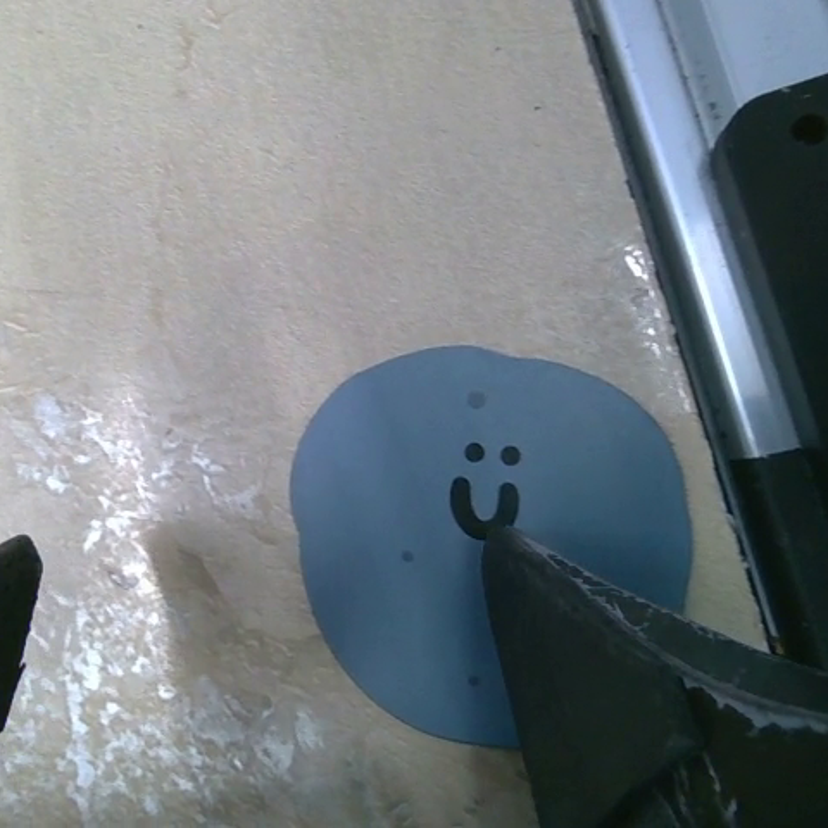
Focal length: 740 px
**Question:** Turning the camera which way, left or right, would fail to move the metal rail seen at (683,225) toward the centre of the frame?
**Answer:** Left.

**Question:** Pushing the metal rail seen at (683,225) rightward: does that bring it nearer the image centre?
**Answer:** No.

